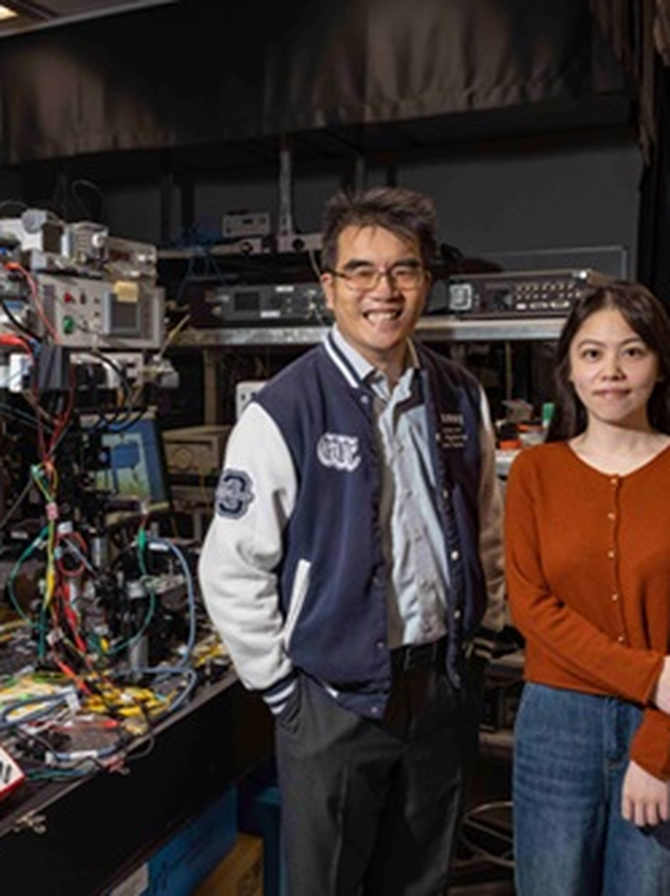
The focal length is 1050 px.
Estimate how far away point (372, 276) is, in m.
1.722
